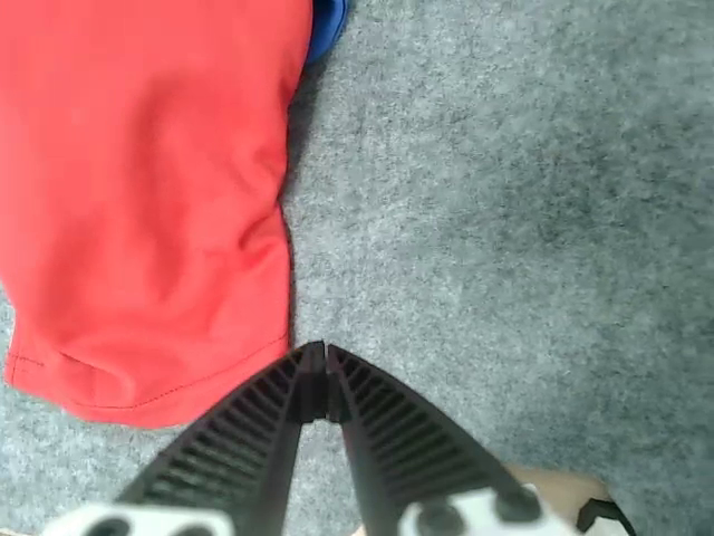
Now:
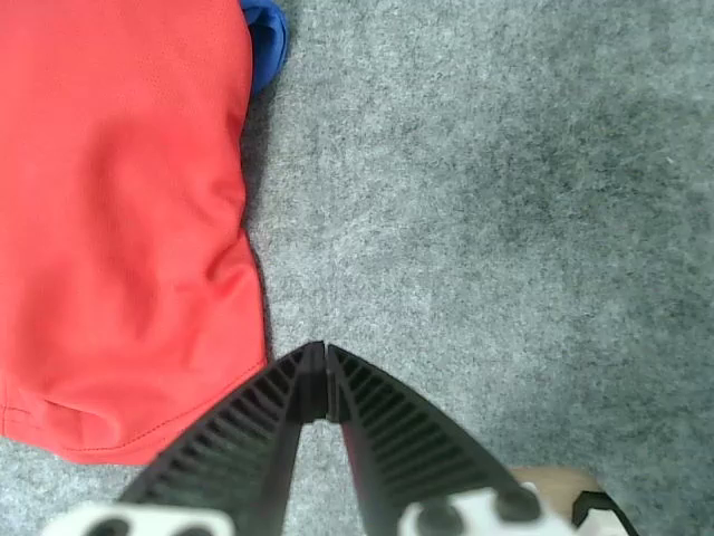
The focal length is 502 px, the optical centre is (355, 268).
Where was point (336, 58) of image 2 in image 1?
[392, 38]
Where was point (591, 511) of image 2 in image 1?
[598, 519]
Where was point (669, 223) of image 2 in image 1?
[711, 241]
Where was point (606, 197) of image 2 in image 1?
[650, 207]
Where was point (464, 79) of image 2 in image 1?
[520, 74]
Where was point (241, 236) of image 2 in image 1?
[276, 208]
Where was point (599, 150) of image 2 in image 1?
[649, 159]
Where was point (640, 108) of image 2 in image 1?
[696, 122]
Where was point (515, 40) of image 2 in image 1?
[577, 39]
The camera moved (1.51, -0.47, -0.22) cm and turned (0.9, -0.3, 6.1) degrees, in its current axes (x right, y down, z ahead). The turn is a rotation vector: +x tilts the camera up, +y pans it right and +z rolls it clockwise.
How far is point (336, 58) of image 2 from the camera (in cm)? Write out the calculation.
Same point in image 1: (392, 38)
Lens distortion: small
Corrected for the turn = (392, 38) rotated by (-0.9, 0.3, -6.1) degrees = (370, 45)
Disparity in x = 370 - 336 = 34 px
Pixels from centre = 370 - 355 = 15 px
Depth = (focal length · move right - pixels from centre · move ahead) / disparity = (502 · 1.51 - 15 · (-0.22)) / 34 = (758.02 - (-3.3)) / 34 = 761.32 / 34 = 22.4 cm
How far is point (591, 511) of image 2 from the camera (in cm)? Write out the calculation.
Same point in image 1: (598, 519)
Lens distortion: small
Corrected for the turn = (598, 519) rotated by (-0.9, 0.3, -6.1) degrees = (629, 502)
Disparity in x = 629 - 591 = 38 px
Pixels from centre = 629 - 355 = 274 px
Depth = (focal length · move right - pixels from centre · move ahead) / disparity = (502 · 1.51 - 274 · (-0.22)) / 38 = (758.02 - (-60.28)) / 38 = 818.3 / 38 = 21.5 cm
